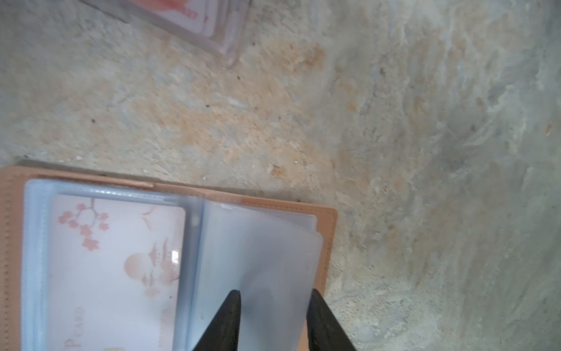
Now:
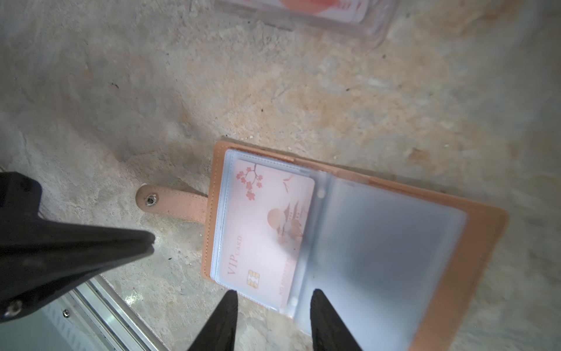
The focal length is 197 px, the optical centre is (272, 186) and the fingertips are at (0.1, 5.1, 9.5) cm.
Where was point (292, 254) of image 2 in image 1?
[169, 304]
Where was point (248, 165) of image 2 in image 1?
[80, 202]
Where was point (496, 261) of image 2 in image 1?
[335, 245]
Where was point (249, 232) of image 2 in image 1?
[95, 296]
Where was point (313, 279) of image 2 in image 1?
[202, 320]
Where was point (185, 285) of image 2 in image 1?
out of view
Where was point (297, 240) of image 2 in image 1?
[172, 284]
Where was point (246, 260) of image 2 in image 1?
[97, 337]
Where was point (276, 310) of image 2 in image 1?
out of view
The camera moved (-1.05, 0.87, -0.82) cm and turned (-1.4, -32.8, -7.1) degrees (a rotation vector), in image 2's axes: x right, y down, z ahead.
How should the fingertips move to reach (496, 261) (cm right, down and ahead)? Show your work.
In image 1: (335, 245)
Lens distortion: small
Corrected for the turn = (335, 245) rotated by (1.4, 32.8, 7.1) degrees = (495, 286)
Parallax in y = 286 − 261 = 25 px
Pixels from centre = 286 − 186 = 100 px
Depth = (focal length × move down − pixels from centre × move ahead) / parallax = (197 × 0.87 − 100 × (-0.82)) / 25 = (171.39 − (-82)) / 25 = 253.39 / 25 = 10.1 cm
Right of the camera ≈ 11.6 cm
Down from the camera ≈ 3.6 cm
Offset = (right, down, depth) − fingertips = (11.6, 3.6, 10.1) − (0.1, 5.1, 9.5) = (11.5, -1.5, 0.6) cm
Between the fingers? no
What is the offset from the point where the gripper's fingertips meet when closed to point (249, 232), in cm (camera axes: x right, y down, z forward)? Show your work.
In image 1: (95, 296)
Lens distortion: small, but non-square pixels can throw off triangulation
Estimated depth ≈ 14.0 cm
Right of the camera ≈ -1.6 cm
Down from the camera ≈ 3.0 cm
Offset = (right, down, depth) − fingertips = (-1.6, 3.0, 14.0) − (0.1, 5.1, 9.5) = (-1.7, -2.1, 4.5) cm
Between the fingers? no
